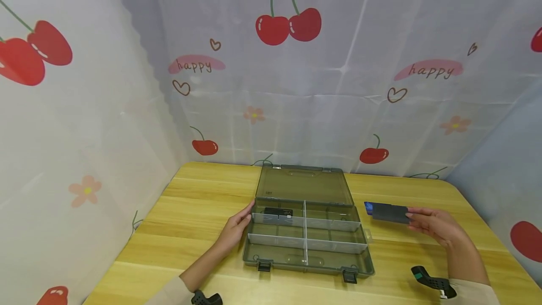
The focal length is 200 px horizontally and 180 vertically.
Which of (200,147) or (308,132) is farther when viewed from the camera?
(200,147)

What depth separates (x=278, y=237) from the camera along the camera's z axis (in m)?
0.518

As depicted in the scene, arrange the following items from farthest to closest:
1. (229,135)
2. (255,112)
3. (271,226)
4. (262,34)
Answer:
1. (229,135)
2. (255,112)
3. (271,226)
4. (262,34)

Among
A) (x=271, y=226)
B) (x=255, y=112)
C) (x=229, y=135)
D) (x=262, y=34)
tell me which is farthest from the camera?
(x=229, y=135)

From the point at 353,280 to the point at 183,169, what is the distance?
66.0 centimetres

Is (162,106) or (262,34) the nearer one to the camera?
(262,34)

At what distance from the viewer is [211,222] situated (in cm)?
59.3

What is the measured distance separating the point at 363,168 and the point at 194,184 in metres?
0.618

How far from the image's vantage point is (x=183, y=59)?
21.28 inches

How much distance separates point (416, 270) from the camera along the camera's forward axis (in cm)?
43.3

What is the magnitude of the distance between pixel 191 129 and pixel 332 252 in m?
0.601

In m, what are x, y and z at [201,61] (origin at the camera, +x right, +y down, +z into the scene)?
(-0.181, -0.268, 0.539)

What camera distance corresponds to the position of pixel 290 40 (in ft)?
1.576

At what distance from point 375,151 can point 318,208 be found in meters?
0.304

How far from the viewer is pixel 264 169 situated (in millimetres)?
759

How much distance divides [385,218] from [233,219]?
440 millimetres

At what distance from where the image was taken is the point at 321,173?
0.748 meters

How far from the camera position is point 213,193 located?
2.221ft

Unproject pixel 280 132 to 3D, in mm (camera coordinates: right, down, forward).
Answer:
(39, -73, 675)

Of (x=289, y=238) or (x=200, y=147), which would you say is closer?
(x=289, y=238)

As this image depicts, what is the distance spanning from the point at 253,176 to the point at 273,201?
15.6cm

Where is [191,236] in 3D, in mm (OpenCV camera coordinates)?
(-215, 257, 557)

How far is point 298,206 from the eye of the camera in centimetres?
62.0
